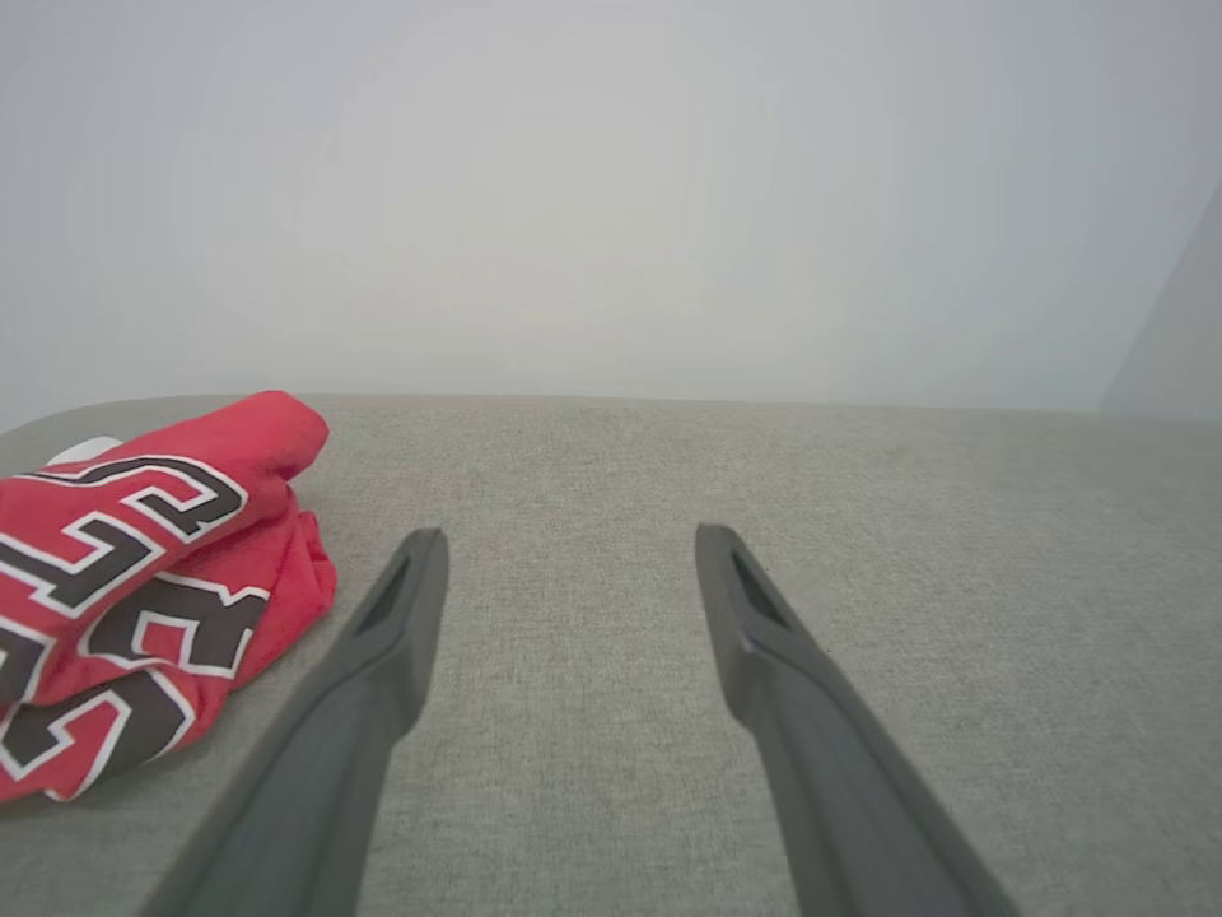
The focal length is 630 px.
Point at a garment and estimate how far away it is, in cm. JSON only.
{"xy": [22, 613], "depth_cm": 14.8}
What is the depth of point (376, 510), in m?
0.293
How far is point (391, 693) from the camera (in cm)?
7.6
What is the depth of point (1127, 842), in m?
0.171
